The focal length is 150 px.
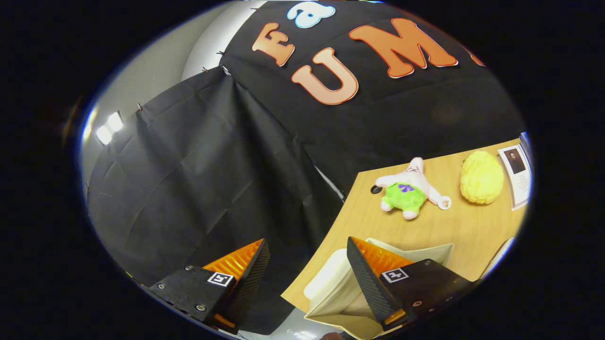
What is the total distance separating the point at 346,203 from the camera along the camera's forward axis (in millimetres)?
683

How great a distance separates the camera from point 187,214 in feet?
1.752

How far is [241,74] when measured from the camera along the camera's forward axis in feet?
2.487

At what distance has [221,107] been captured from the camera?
2.392ft

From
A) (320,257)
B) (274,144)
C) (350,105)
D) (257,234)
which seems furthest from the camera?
(274,144)

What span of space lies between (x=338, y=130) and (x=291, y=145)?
0.314 m

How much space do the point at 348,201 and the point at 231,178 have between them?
1.877 feet

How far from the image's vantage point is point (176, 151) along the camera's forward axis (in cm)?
55.4

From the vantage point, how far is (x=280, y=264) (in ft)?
2.594

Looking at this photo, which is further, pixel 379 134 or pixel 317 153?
pixel 317 153

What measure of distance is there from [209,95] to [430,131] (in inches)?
47.83

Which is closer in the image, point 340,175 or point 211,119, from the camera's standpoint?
point 211,119

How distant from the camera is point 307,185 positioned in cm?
96.0

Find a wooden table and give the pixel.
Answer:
(453, 226)

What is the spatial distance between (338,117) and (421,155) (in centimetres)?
46.7

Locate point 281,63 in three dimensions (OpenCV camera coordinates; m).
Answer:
(-0.137, -0.695, 0.610)

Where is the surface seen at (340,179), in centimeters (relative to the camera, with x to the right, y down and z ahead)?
(22.5, 2.0, 104.9)

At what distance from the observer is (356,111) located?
0.642 m

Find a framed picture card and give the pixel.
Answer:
(517,175)
